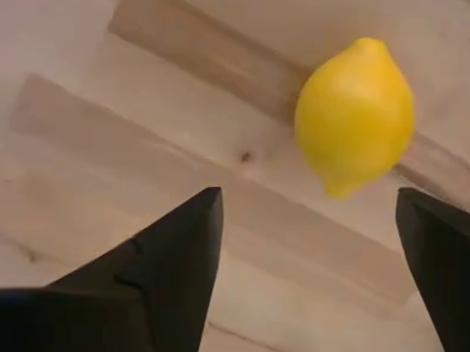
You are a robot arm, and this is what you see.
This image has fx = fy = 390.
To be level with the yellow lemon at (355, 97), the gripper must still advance 3 centimeters.
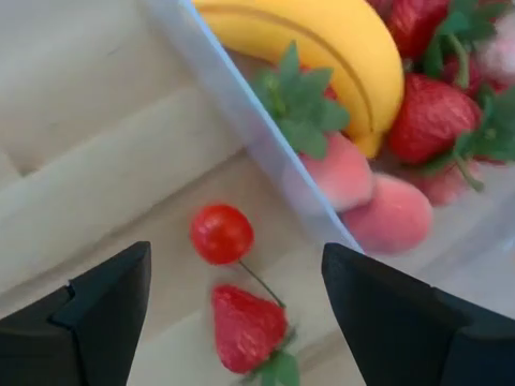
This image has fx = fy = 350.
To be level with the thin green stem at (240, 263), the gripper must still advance 4 centimeters.
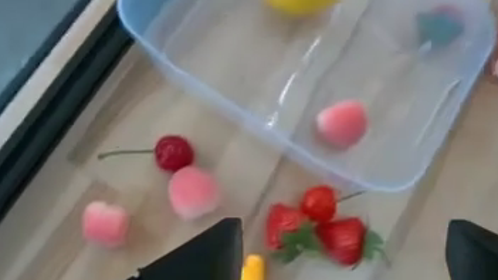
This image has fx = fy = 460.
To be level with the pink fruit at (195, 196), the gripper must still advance 17 centimeters.
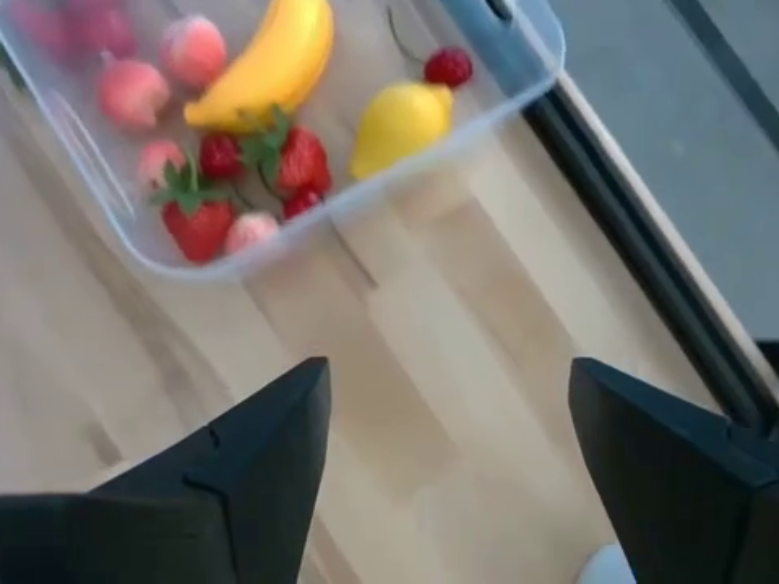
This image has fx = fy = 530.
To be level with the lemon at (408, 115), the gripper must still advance 17 centimeters.
